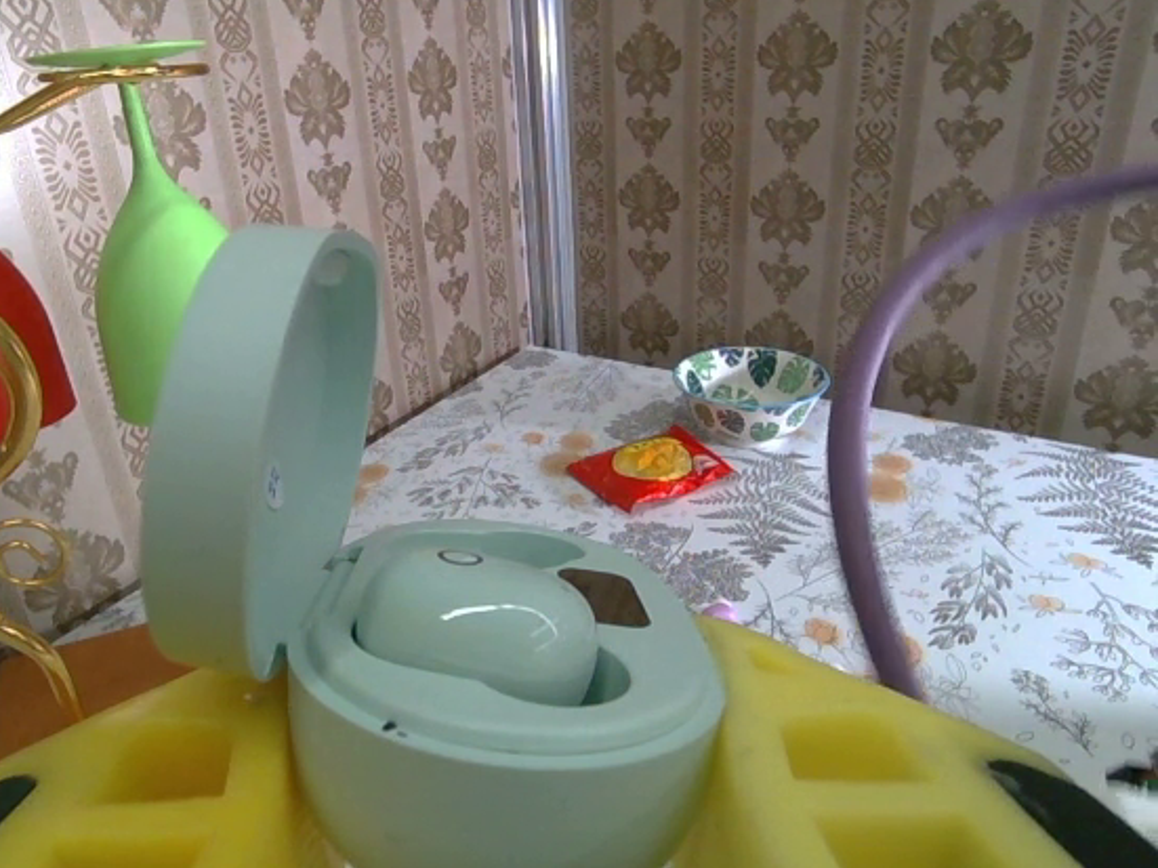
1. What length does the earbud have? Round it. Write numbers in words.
two centimetres
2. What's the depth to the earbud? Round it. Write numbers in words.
seven centimetres
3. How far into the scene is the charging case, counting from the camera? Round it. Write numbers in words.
six centimetres
